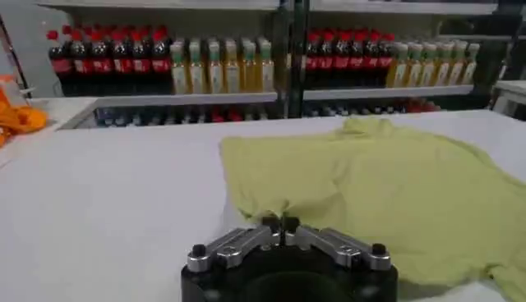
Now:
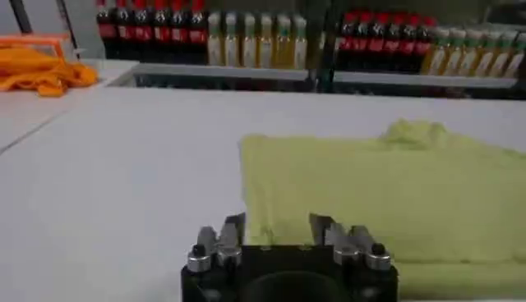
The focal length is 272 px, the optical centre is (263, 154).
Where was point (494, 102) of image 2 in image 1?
[458, 112]
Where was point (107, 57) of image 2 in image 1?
[64, 93]
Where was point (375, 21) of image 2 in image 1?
[337, 40]
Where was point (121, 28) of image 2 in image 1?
[77, 62]
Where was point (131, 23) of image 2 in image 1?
[88, 56]
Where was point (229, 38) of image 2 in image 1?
[194, 65]
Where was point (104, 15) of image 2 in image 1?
[58, 49]
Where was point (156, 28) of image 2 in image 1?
[116, 60]
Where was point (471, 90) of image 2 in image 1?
[433, 99]
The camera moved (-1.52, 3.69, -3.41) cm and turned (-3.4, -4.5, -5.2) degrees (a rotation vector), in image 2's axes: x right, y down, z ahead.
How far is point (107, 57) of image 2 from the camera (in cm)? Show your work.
Same point in image 1: (64, 93)
Lens distortion: small
Without the rotation = (64, 93) rotated by (3.4, 4.5, 5.2) degrees = (99, 63)
Disparity in x = 99 − 107 = -8 px, too small to triangulate
Depth by eye ≈ 111.8 cm
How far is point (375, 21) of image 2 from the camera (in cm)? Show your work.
Same point in image 1: (337, 40)
Lens distortion: small
Without the rotation = (337, 40) rotated by (3.4, 4.5, 5.2) degrees = (374, 26)
Disparity in y = 26 − 21 = 5 px, too small to triangulate
Depth by eye ≈ 113.8 cm
